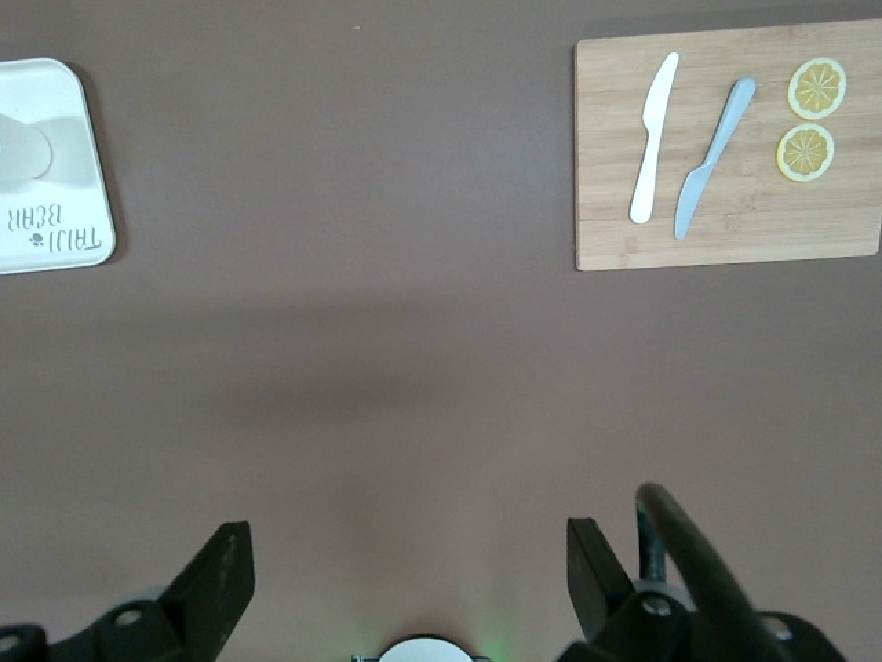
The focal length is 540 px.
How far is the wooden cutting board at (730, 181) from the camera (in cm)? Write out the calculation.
True span ≈ 24.1 cm
Edge pixels: (723, 30), (735, 263)
Apparent span = √((735 − 723)² + (263 − 30)²) = 233 px
Depth = focal length × true span / apparent span = 540 × 24.1 / 233 = 55.9 cm
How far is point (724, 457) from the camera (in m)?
0.65
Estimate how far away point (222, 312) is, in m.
0.63
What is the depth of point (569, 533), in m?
0.14
